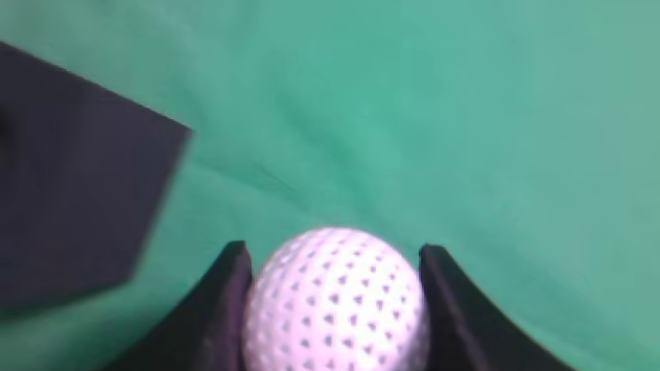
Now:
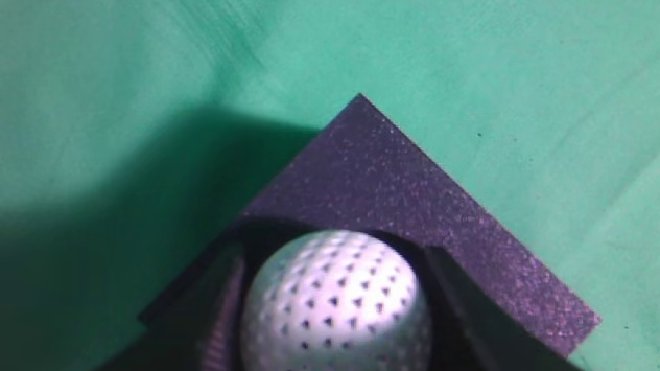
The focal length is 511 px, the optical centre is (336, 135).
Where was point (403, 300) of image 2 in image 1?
moved
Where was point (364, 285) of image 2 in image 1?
moved
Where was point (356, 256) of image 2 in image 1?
moved
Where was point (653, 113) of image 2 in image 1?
out of view
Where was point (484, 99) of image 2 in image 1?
[135, 4]
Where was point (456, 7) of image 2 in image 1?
out of view
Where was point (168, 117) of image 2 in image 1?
out of view
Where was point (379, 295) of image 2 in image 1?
moved
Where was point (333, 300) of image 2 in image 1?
moved
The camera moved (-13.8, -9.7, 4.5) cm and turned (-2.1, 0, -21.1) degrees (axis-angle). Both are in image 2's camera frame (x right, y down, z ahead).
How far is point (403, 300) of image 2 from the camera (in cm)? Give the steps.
Same point in image 1: it moved, so can't triangulate
Depth ≈ 9.7 cm
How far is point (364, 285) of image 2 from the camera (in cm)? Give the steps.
Same point in image 1: it moved, so can't triangulate
Depth ≈ 9.6 cm
